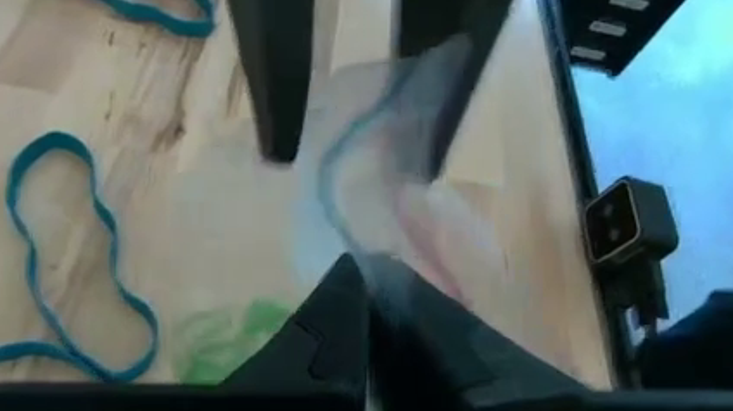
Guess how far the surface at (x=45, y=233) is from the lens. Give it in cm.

It's roughly 29.5 cm from the lens.

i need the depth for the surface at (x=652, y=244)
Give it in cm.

Depth: 33.7 cm.

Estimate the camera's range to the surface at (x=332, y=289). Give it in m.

Close to 0.086 m.

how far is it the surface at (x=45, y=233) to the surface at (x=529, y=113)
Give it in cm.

Approximately 35.2 cm.

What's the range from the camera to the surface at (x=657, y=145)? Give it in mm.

The surface at (x=657, y=145) sits about 1634 mm away.

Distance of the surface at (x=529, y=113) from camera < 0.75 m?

Yes.

